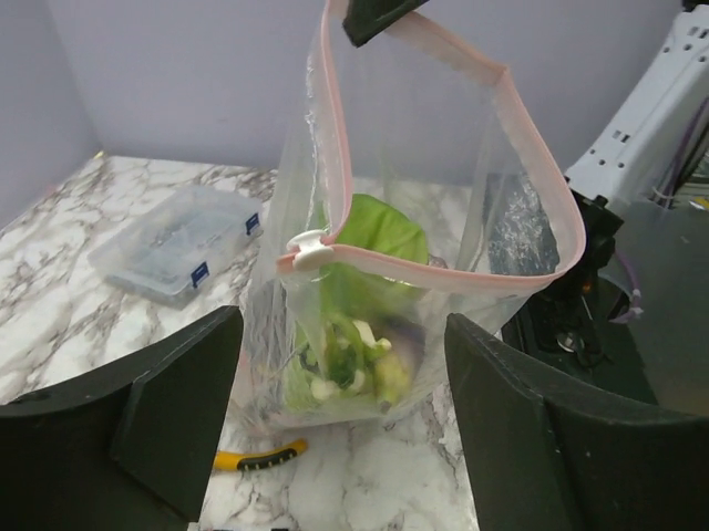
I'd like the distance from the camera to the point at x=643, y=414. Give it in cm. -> 6.7
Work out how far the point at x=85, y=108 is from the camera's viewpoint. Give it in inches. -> 31.0
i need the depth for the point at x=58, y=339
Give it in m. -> 0.481
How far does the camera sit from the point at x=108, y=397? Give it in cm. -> 7.4
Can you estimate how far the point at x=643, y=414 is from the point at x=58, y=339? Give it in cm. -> 56.4
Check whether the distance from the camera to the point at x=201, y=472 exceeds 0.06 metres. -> Yes.
